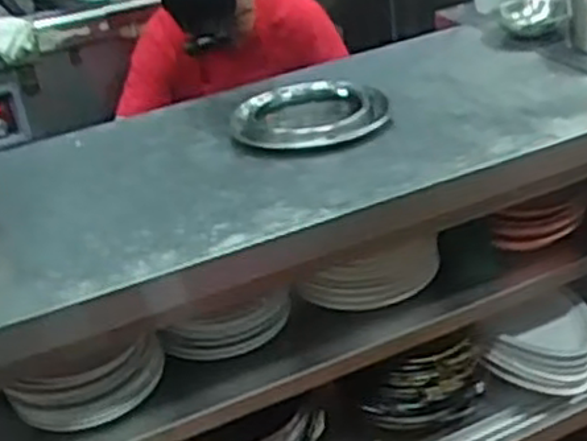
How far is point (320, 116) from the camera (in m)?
1.56
